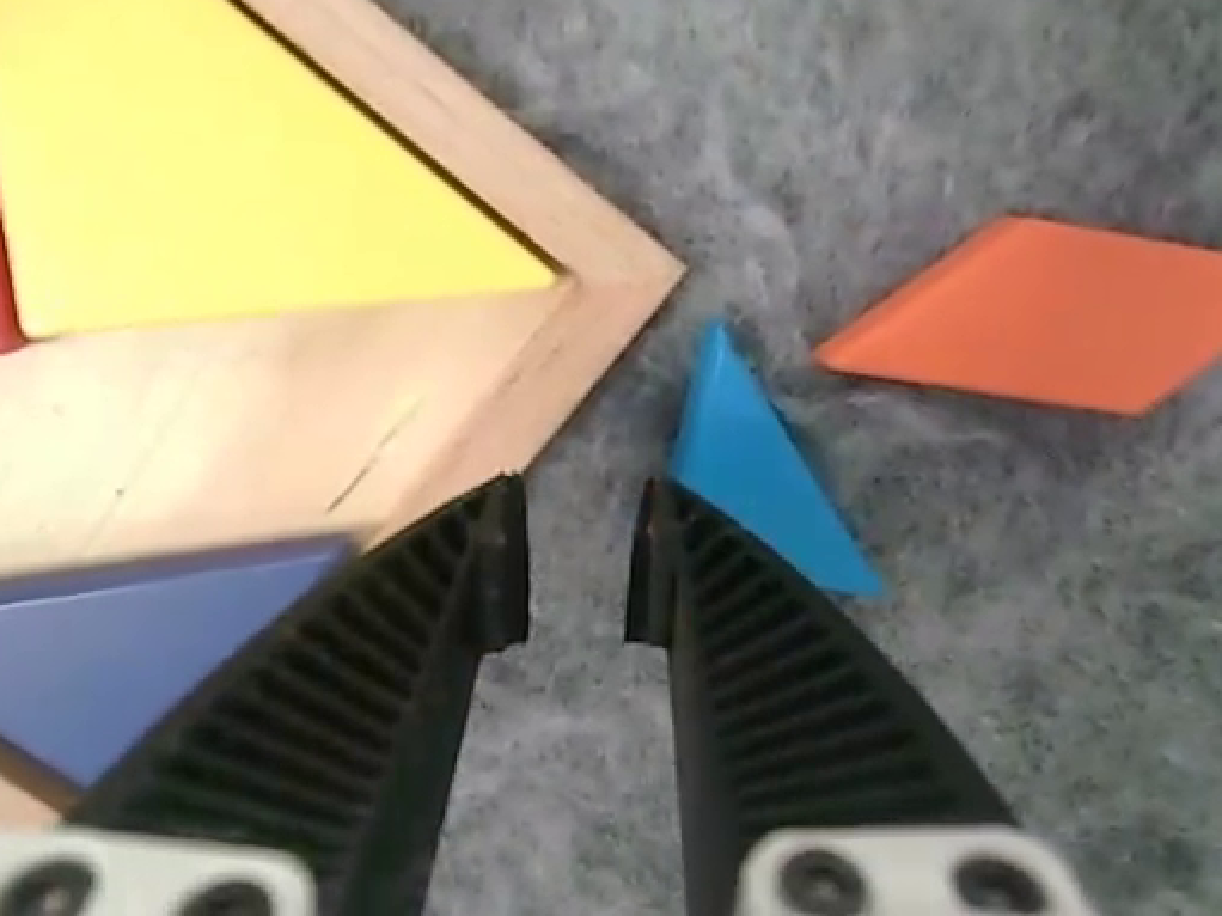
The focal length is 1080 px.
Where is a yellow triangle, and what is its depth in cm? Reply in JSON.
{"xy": [182, 106], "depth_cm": 13.5}
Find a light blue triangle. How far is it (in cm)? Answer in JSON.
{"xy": [768, 474], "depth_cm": 15.0}
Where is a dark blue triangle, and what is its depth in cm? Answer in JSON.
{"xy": [84, 651], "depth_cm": 14.3}
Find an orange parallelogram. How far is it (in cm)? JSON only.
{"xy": [1062, 312], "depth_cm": 15.1}
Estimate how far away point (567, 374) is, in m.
0.145
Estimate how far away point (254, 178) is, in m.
0.137
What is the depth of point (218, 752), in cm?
8.6
